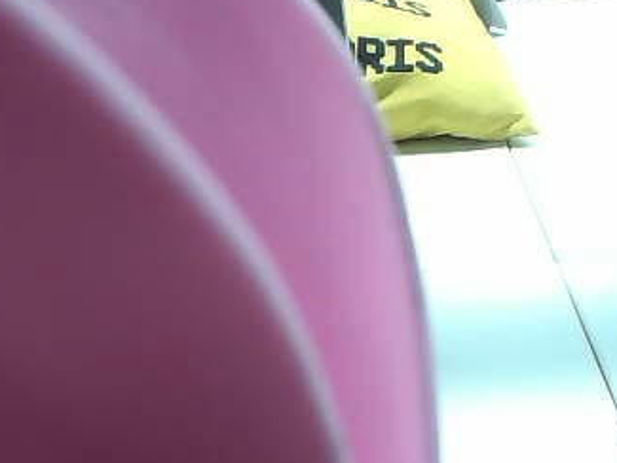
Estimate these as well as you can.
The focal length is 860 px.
**Question:** Work out how far pixel <542, 131> is from the camera's viewpoint. Reply in plain English.
**Answer:** Its depth is about 662 mm.

**Question:** If I'm looking through this camera, how far away is pixel <471, 213>? Reply in plain English.
**Answer:** It's roughly 537 mm from the lens.

**Question:** camera to pixel <477, 175> distance pls
Reply in plain English.
**Answer:** Its depth is about 598 mm.

**Question:** When you look at this photo, can you tell me which of the two, pixel <534, 69> or pixel <560, 317>, is positioned farther away from the camera that took it? Reply in plain English.
**Answer:** The more distant is pixel <534, 69>.

**Question:** How far away does pixel <530, 361> sit from the point where this was shot? Reply in plain English.
**Answer:** Pixel <530, 361> sits about 379 mm away.

**Question:** I'd like to know the distance between pixel <534, 69> and pixel <443, 395>. Reply in plain English.
**Answer:** Around 547 mm, point to point.

